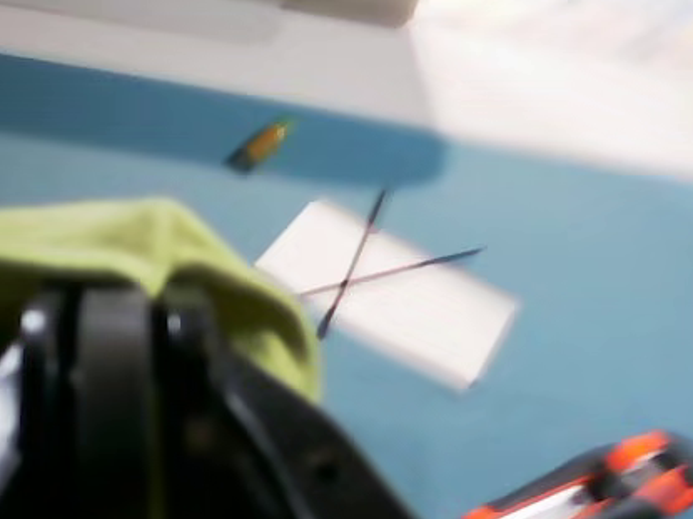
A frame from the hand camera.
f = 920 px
### What's the camera depth reading for the surface at x=663, y=312? Answer in a sentence.
The distance between the lens and the surface at x=663, y=312 is 0.586 metres.

### Distance of the surface at x=595, y=421 from the lens? Tell me briefly.
The surface at x=595, y=421 sits 0.508 metres from the camera.

### The surface at x=508, y=414 or the surface at x=107, y=382, farther from camera? Answer in a sentence.
Between the surface at x=508, y=414 and the surface at x=107, y=382, the greater distance from the camera belongs to the surface at x=508, y=414.

### Which sits further from the lens, the surface at x=610, y=364 or the surface at x=491, y=159? Answer in a sentence.
Between the surface at x=491, y=159 and the surface at x=610, y=364, the greater distance from the camera belongs to the surface at x=491, y=159.

### Give me the direct distance from the surface at x=508, y=414 to the surface at x=663, y=312. Answer in a sentence.
As the crow flies, the surface at x=508, y=414 to the surface at x=663, y=312 is 0.144 metres.

### The surface at x=463, y=176: more than 0.5 metres from the lens or not?
yes

### Measure the straight-line distance from the surface at x=463, y=176 to the surface at x=107, y=382. Answer in a sentence.
The 3D distance between the surface at x=463, y=176 and the surface at x=107, y=382 comes to 0.534 metres.

